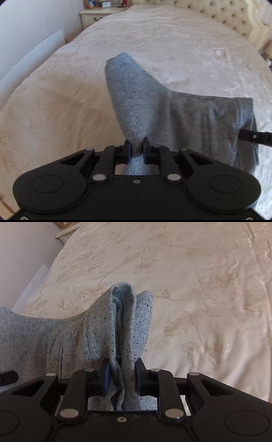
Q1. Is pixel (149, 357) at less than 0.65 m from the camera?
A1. yep

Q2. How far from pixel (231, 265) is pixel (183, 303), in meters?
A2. 0.161

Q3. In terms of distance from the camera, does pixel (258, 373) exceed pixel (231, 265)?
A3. nope

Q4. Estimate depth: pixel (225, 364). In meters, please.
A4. 0.271

